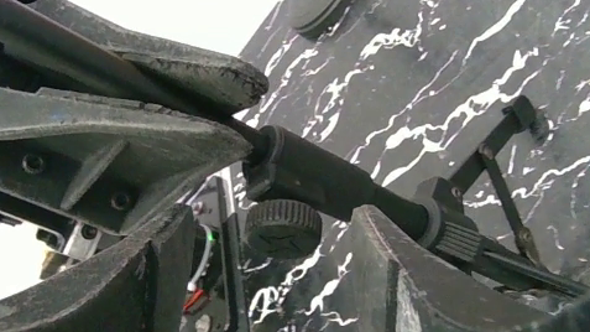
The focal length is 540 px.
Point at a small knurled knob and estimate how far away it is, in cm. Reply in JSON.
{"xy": [283, 221], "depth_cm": 14.5}
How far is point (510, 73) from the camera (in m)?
0.31
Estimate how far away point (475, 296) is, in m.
0.08
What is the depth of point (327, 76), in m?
0.48
